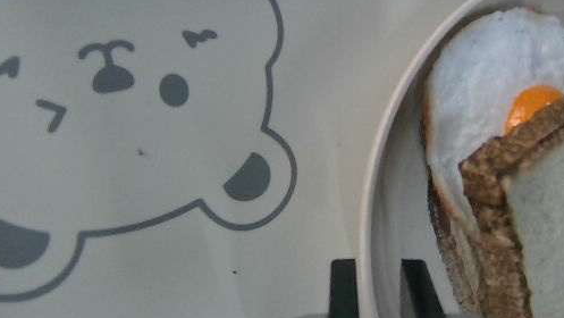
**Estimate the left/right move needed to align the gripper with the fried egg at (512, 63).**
0.051 meters to the right.

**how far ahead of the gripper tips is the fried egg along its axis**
About 0.042 meters.

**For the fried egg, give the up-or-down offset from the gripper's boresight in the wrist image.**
0.069 meters up.

